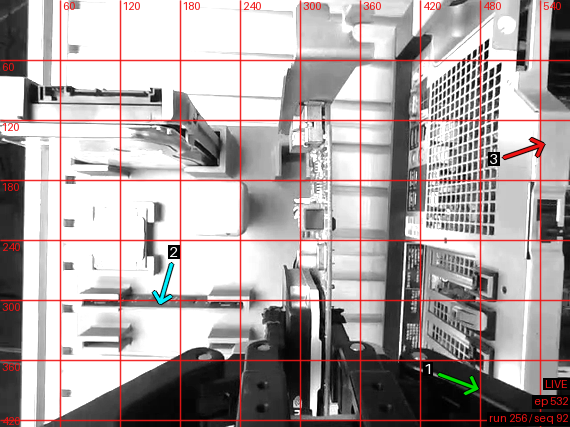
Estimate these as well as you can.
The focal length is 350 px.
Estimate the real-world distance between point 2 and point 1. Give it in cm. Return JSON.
{"estimate_cm": 27.0}
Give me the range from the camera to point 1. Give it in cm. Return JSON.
{"estimate_cm": 8.7}
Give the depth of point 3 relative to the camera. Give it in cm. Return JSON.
{"estimate_cm": 15.7}
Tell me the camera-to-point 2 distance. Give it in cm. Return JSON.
{"estimate_cm": 30.5}
